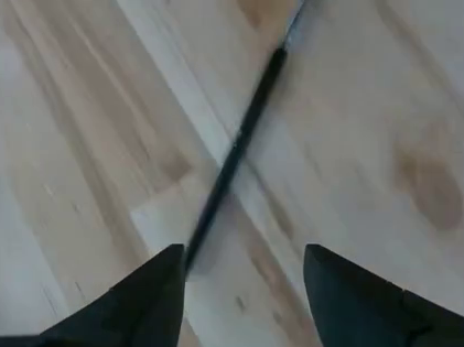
Ignoring left-right and up-down, how far ahead of the fingers along the approach axis is the dark handle @ 258,102?

Something like 0.058 metres.

How far laterally do the gripper fingers have to travel to be aligned with the dark handle @ 258,102?

Should be 0.006 metres right.

